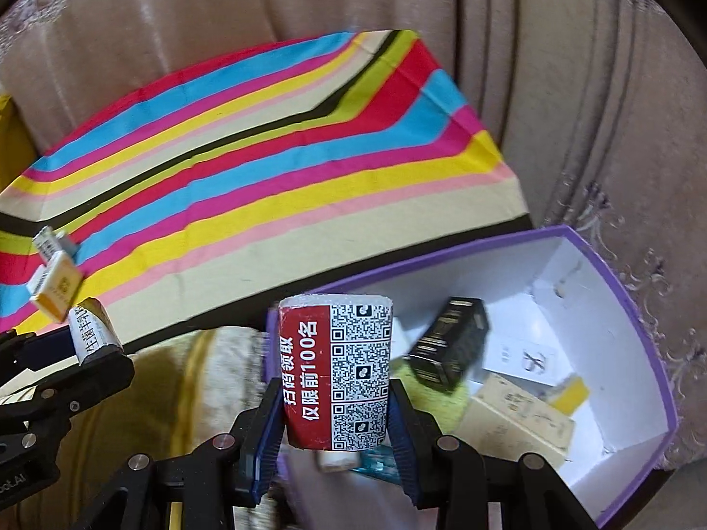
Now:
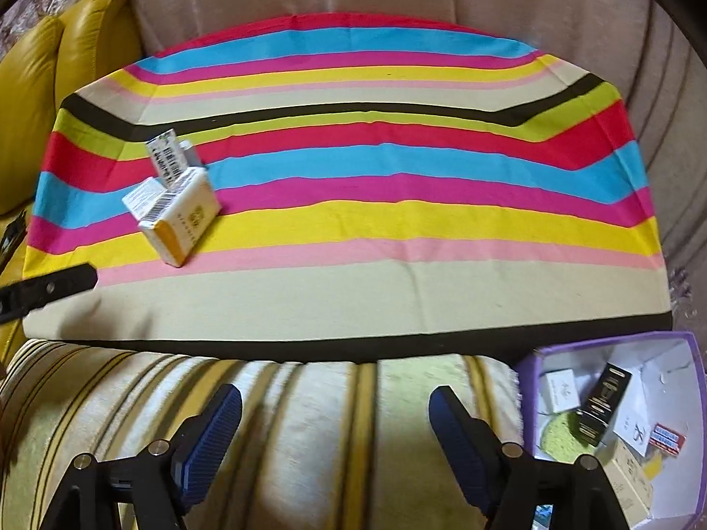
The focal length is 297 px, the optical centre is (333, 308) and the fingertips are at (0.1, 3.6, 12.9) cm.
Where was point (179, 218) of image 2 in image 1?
[51, 289]
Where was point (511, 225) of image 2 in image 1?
[278, 207]
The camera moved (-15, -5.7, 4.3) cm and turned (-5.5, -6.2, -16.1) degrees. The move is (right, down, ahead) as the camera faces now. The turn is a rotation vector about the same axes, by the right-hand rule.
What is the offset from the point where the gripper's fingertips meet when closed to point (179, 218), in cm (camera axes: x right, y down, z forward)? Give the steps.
Match in image 1: (51, 289)
Lens distortion: too large to triangulate
Depth: about 19.7 cm
Right of the camera: about -11.7 cm
Down from the camera: about -6.8 cm
From the fingertips = (right, down, depth) - fingertips = (-11.7, -6.8, 19.7) - (0.1, 3.6, 12.9) = (-11.8, -10.4, 6.8) cm
Between the fingers? no
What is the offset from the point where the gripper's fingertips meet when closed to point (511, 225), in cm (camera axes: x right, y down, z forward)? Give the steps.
Match in image 1: (278, 207)
Lens distortion: too large to triangulate
Depth: about 22.5 cm
Right of the camera: about 16.0 cm
Down from the camera: about -7.5 cm
From the fingertips = (right, down, depth) - fingertips = (16.0, -7.5, 22.5) - (0.1, 3.6, 12.9) = (15.9, -11.1, 9.6) cm
Between the fingers? no
